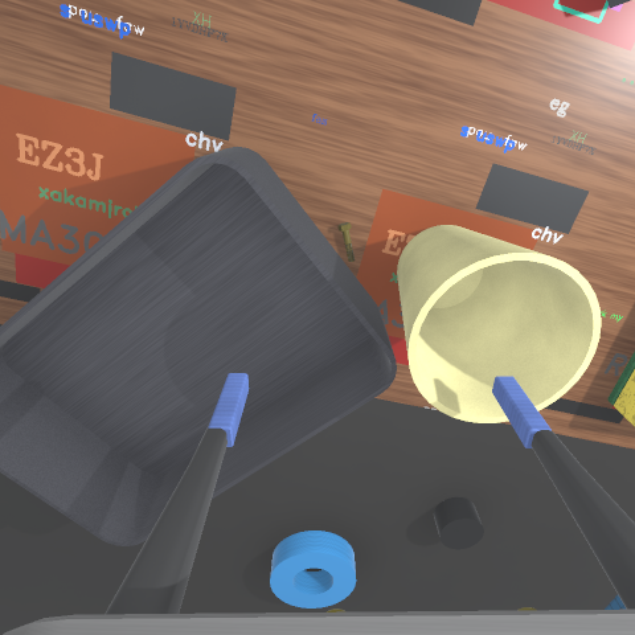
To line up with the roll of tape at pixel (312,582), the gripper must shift left.
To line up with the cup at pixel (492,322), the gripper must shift right.
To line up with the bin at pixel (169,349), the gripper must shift left.
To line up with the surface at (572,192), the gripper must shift right.
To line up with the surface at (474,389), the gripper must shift right.
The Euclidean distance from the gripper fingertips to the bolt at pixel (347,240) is 9.4 cm.
